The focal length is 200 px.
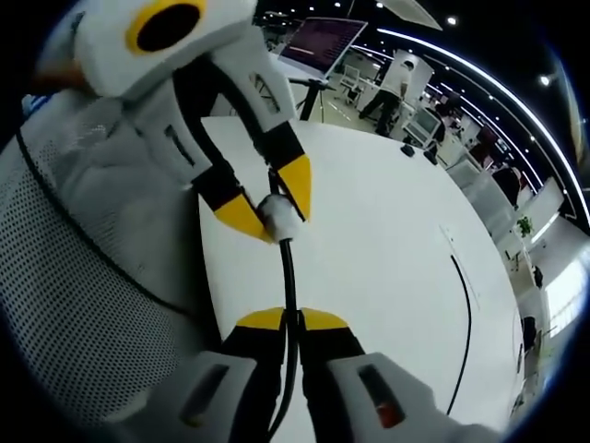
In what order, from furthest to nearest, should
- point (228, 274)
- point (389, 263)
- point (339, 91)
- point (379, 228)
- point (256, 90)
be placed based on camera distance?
1. point (339, 91)
2. point (379, 228)
3. point (389, 263)
4. point (228, 274)
5. point (256, 90)

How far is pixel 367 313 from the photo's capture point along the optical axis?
23.9 cm

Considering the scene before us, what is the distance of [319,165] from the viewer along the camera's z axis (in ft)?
1.355

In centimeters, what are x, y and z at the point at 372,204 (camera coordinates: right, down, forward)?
(16.4, -4.1, 39.0)

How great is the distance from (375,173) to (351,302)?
365 mm

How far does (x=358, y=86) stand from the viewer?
3.461 m

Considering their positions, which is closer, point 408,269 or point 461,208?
point 408,269

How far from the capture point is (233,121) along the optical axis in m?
0.438

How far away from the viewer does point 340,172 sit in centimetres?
42.5

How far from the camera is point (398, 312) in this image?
0.827ft

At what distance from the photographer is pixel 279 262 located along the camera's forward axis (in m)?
0.251

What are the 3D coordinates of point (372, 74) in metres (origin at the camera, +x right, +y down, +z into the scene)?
(2.138, -4.143, 3.902)

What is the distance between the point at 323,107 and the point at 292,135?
368.1 centimetres

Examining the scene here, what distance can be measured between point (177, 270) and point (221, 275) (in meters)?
0.055

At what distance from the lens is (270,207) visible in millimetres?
117

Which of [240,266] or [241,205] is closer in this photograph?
[241,205]

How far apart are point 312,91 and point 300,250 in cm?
62.1

